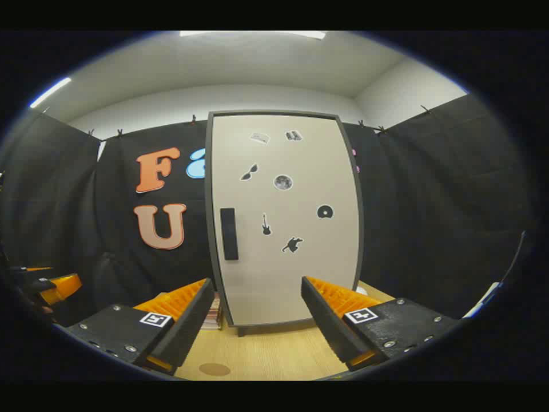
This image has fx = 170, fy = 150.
What is the distance between the camera and the surface at <225, 130> (inches)? Just the number.
Answer:
15.6
What's the range from the camera to the surface at <350, 132> (inches)? Just the number.
Answer:
45.4
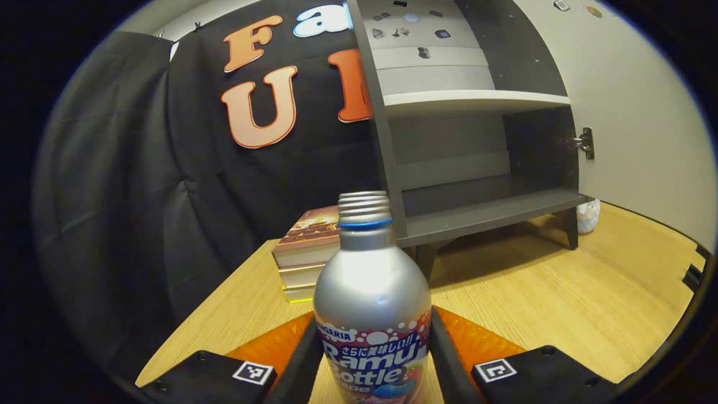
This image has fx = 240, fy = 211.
What is the distance between the camera and the wooden table at <562, 299> (inches)? Just the number.
Answer:
8.7
What's the range from the camera to the silver bottle at <371, 306> (inches)? Just the number.
Answer:
3.6
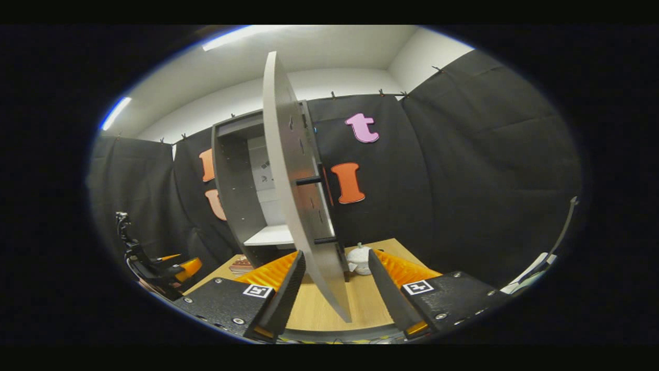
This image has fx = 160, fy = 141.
What is the distance between the camera and the surface at <360, 114> (inches)? Just the number.
Answer:
41.5
What's the range from the camera to the surface at <207, 176> (inches)? Just the number.
Answer:
37.3
